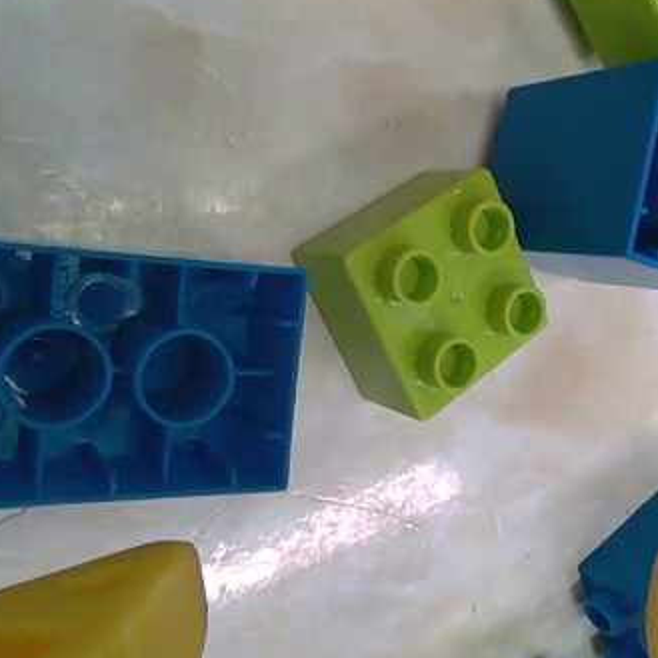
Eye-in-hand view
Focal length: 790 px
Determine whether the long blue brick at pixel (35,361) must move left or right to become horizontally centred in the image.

Right.

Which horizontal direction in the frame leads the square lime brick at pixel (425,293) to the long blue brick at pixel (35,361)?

Left.

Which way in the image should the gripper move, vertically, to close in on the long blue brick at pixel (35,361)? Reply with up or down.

Up.

